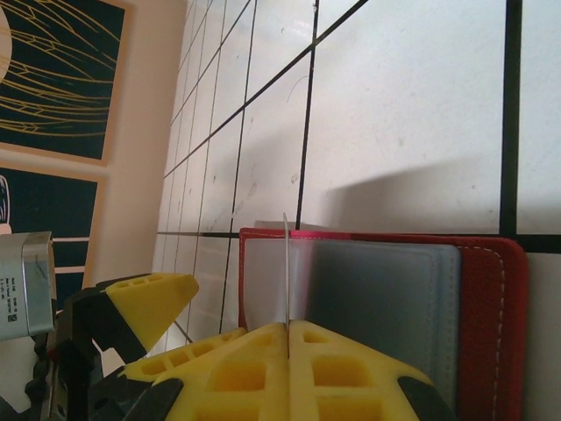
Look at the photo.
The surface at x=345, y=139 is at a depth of 0.143 m.
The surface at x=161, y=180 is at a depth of 0.688 m.
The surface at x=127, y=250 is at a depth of 0.662 m.
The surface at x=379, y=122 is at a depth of 0.126 m.
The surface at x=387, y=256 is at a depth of 0.103 m.
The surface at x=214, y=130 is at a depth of 0.344 m.
